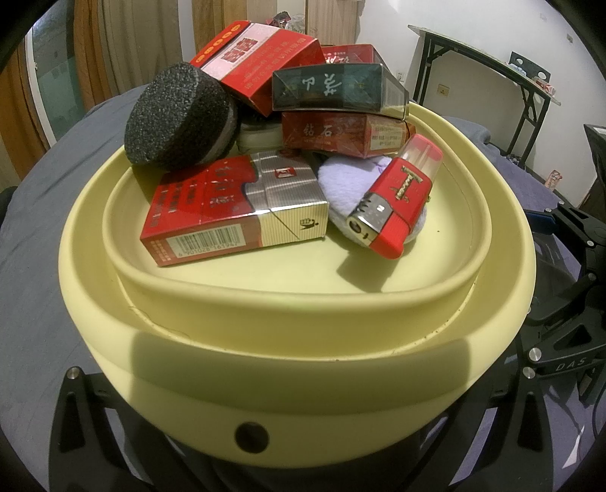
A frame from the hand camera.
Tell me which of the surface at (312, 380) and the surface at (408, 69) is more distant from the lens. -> the surface at (408, 69)
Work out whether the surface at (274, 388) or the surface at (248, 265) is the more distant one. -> the surface at (248, 265)
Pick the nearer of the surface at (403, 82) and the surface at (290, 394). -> the surface at (290, 394)
